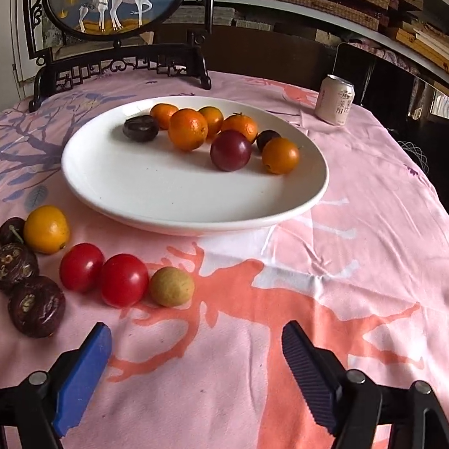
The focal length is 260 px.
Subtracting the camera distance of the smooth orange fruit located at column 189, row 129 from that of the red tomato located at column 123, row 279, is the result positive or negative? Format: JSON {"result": "negative"}
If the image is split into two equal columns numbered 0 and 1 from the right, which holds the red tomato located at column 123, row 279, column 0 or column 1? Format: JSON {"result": "column 1"}
